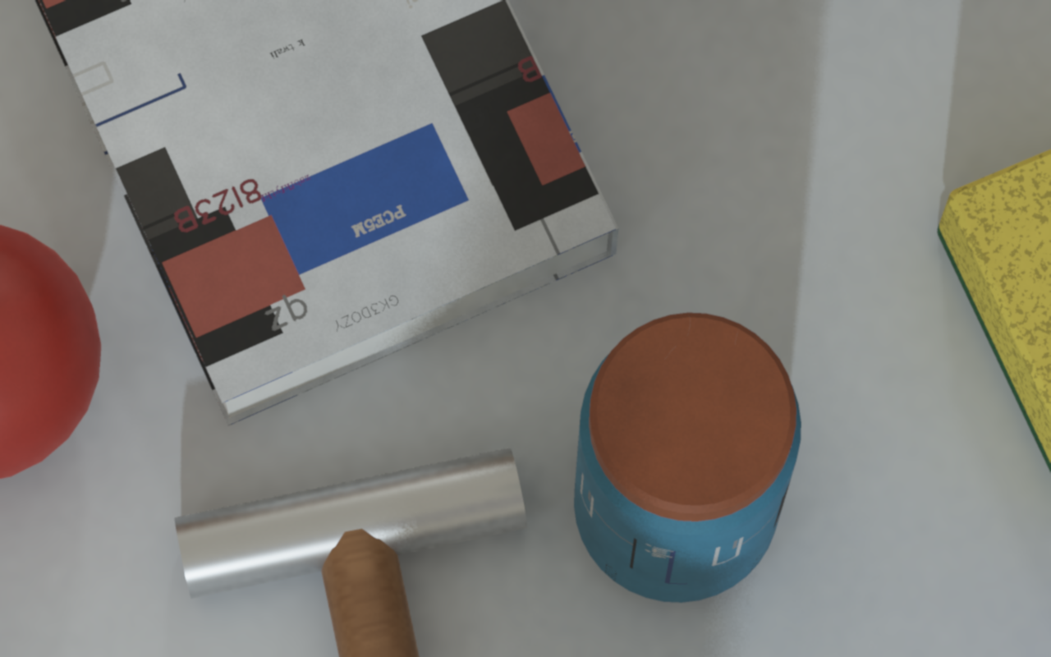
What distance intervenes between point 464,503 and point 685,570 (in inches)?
3.19

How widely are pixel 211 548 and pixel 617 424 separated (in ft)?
0.542

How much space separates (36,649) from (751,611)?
23.1 centimetres

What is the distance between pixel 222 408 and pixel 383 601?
0.295 ft

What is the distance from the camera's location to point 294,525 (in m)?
1.383

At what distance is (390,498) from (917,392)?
17.8cm

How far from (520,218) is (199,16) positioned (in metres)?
0.125

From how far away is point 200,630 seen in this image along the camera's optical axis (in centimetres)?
140.1

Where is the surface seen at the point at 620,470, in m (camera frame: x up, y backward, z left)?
(-0.042, -1.280, -0.028)

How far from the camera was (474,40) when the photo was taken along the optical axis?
1418 millimetres

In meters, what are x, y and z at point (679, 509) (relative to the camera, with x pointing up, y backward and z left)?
(-0.053, -1.279, -0.045)

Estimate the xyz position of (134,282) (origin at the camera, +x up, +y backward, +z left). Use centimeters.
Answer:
(1.5, -143.0, 12.9)

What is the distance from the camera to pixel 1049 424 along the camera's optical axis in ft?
4.551

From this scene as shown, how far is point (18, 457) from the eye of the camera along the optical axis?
1.366m

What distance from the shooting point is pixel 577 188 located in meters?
1.406

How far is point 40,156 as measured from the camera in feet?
4.727

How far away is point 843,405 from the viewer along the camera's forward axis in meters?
1.421

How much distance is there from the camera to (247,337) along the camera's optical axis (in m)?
1.393
